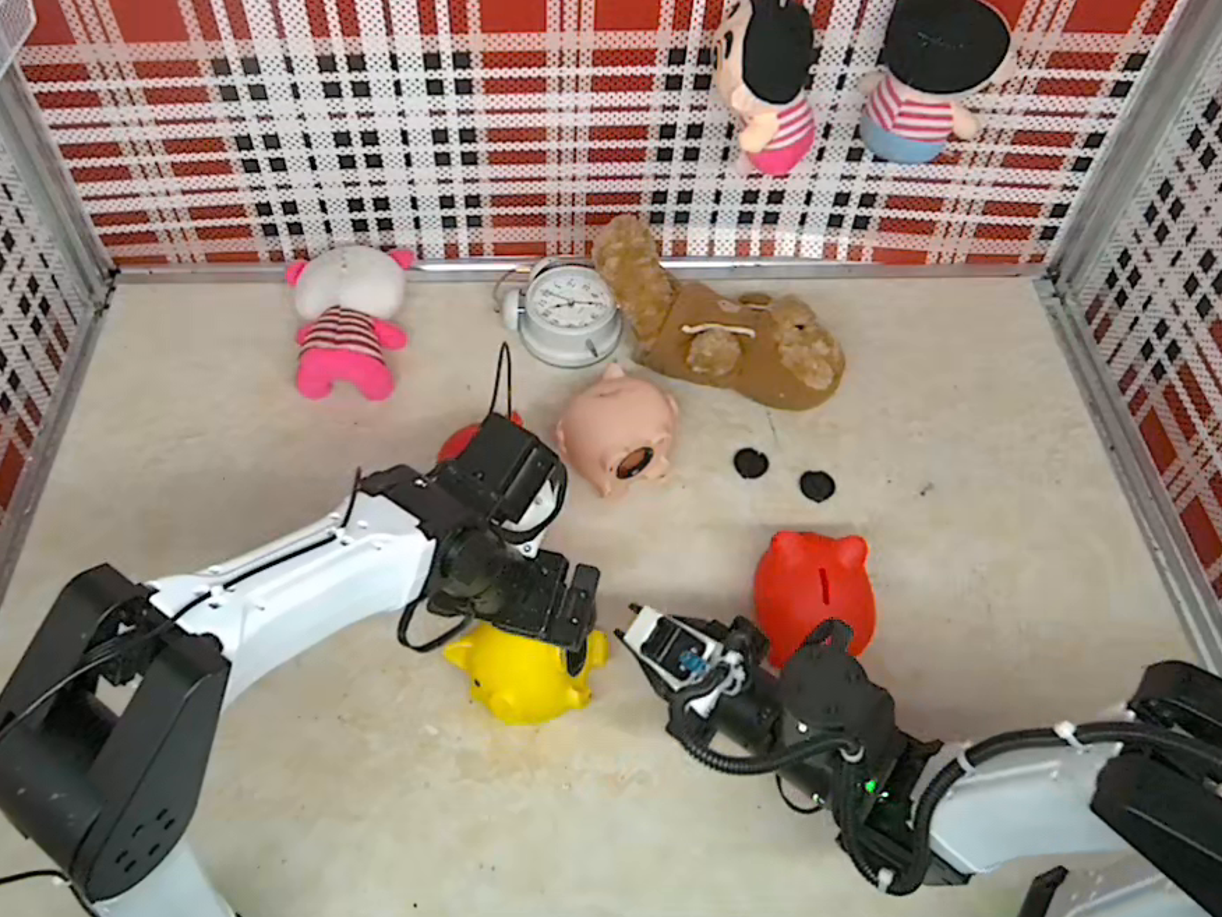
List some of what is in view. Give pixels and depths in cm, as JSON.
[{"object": "white alarm clock", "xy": [562, 313], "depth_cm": 114.4}, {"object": "hanging doll blue pants", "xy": [940, 45], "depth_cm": 94.2}, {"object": "brown teddy bear", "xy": [760, 348], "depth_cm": 104.4}, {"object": "hanging doll pink outfit", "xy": [767, 57], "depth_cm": 98.4}, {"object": "pink white plush pig", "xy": [348, 297], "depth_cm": 113.1}]
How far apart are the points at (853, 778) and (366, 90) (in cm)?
81.6
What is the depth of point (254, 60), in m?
1.060
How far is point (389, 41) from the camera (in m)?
1.047
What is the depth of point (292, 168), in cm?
118.0
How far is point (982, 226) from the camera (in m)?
1.235
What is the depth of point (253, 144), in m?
1.152
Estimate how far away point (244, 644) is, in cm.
49.7
